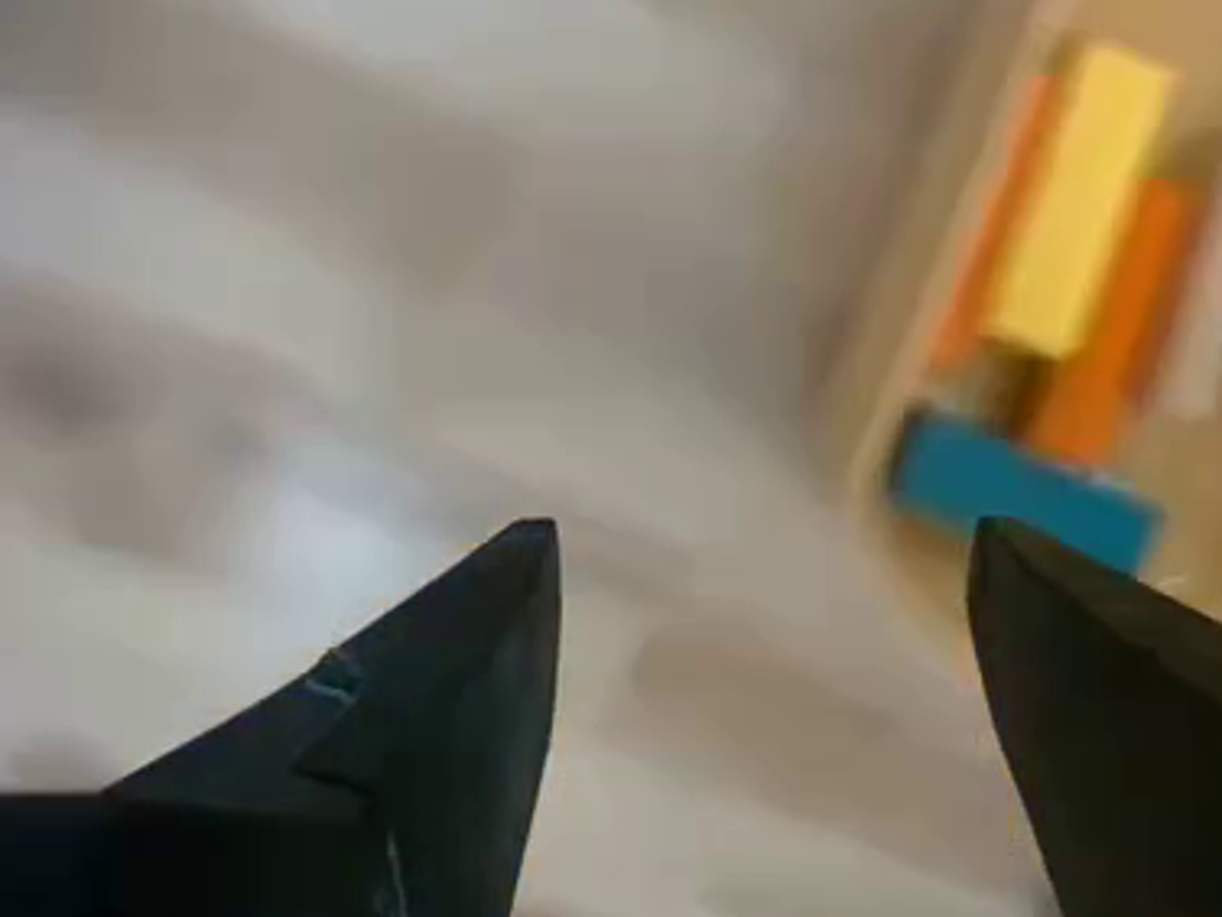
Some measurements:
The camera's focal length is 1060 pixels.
- Is the left half of the image free of the orange bar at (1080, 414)?
- Yes.
- Would the blue block at (966, 479) be cut away before the middle if you cropped the photo bit by bit from its right side?
- Yes.
- Trimming one side off the image so that the orange bar stays in, which side goes, the left or right?
- Left.
- If the image were displayed upside down on a monitor, which of the yellow block at (1119, 86) or the orange bar would a viewer see further down the screen?
- The yellow block.
